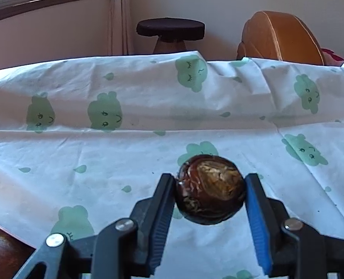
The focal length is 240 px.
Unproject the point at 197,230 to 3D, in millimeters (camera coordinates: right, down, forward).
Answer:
(18, 71, 173)

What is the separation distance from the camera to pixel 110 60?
1.002 ft

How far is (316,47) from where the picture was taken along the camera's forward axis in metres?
0.992

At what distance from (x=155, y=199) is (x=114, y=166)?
13.8cm

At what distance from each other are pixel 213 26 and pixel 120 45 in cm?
93.7

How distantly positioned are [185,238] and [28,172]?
16.7 cm

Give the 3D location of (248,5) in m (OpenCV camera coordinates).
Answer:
(0.709, -1.299, 1.929)

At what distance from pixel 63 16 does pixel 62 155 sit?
1.597 m

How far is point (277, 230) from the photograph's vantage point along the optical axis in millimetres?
74

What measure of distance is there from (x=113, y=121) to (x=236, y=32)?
7.292ft

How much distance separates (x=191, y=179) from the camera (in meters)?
0.110

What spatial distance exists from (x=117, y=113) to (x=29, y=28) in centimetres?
132.9

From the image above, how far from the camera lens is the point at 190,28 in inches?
68.46

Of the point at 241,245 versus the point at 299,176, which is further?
the point at 299,176

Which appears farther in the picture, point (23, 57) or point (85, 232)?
point (23, 57)

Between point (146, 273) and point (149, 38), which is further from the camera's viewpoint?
point (149, 38)

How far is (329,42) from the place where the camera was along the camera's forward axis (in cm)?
190.1

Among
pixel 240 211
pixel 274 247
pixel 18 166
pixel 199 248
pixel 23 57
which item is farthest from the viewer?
pixel 23 57

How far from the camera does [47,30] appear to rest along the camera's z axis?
4.218ft

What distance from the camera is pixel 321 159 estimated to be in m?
0.234

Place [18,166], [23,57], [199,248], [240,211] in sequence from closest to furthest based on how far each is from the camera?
1. [199,248]
2. [240,211]
3. [18,166]
4. [23,57]

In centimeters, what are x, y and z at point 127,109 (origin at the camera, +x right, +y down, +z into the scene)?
(-5.4, -3.5, 28.0)

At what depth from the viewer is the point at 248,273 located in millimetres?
141
